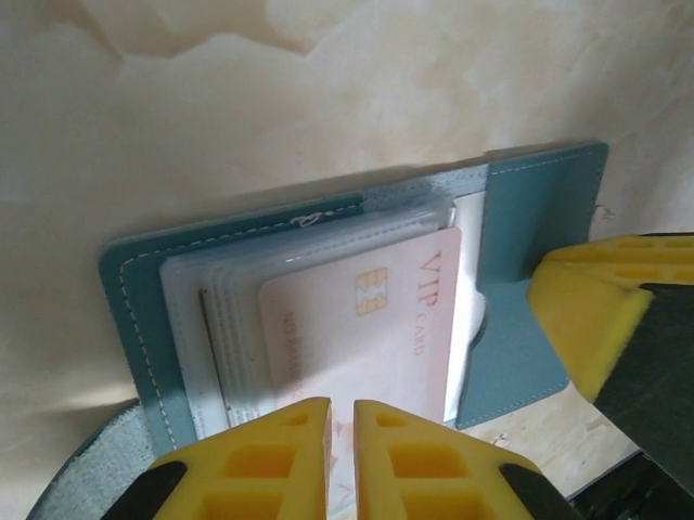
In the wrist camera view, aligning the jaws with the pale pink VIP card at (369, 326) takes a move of 0.006 metres right and 0.010 metres up.
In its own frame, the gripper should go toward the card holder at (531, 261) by 0.066 metres right and 0.008 metres up.
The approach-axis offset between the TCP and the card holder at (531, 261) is 0.065 metres.
